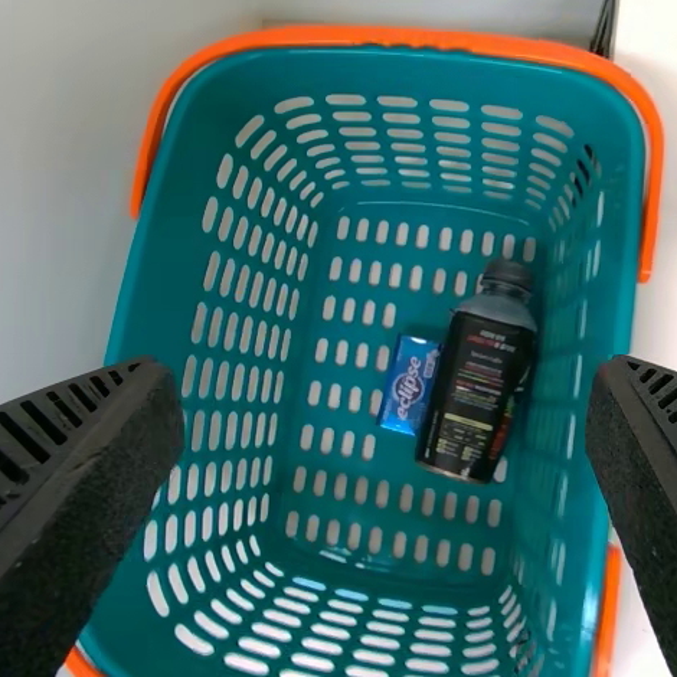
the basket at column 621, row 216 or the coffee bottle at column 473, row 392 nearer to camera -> basket
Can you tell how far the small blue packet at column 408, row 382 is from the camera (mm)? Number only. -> 447
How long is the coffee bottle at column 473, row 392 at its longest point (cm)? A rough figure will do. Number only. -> 16
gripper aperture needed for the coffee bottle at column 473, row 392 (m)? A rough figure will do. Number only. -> 0.07
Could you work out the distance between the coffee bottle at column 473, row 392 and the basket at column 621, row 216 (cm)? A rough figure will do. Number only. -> 17
